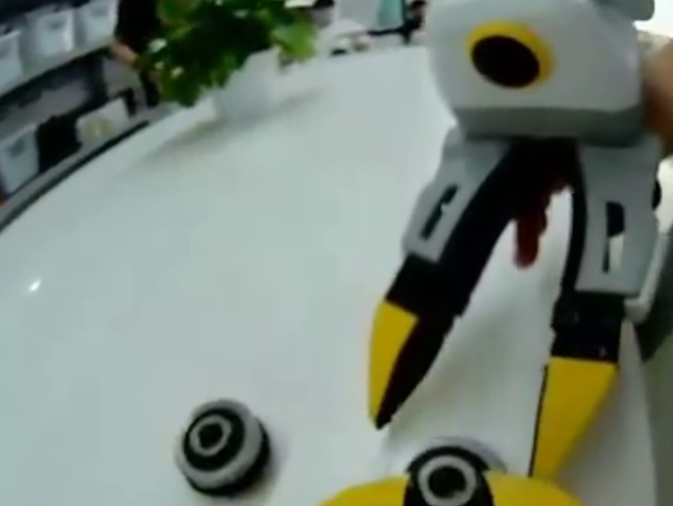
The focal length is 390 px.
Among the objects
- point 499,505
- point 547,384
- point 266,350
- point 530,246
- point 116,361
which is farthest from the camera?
point 116,361

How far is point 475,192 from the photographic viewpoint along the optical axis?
0.15m

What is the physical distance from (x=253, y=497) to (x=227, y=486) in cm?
1.4

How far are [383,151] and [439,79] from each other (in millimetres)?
299

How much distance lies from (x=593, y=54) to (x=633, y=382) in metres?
0.14

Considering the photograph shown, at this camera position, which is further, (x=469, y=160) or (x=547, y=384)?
(x=469, y=160)

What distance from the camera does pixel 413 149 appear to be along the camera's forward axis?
0.42 m

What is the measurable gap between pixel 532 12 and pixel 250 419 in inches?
7.08

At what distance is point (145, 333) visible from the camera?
0.819ft

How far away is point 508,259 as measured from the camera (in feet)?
0.75

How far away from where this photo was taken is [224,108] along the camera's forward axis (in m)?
0.73

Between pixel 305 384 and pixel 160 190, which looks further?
pixel 160 190

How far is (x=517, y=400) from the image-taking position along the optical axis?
0.487 ft

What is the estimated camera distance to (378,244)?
0.895 ft

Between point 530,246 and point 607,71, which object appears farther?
point 530,246

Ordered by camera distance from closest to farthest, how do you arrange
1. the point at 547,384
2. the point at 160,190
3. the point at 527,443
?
the point at 547,384 < the point at 527,443 < the point at 160,190

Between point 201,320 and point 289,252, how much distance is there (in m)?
0.08

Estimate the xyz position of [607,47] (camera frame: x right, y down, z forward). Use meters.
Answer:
(0.076, -0.067, 0.088)

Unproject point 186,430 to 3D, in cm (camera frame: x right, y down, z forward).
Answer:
(-7.0, 7.4, 15.3)

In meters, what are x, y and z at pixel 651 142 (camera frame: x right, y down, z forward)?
(0.110, -0.045, 0.106)

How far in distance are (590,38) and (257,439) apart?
0.611ft

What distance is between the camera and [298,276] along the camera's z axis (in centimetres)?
26.2

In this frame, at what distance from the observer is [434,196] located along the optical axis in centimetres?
16.4
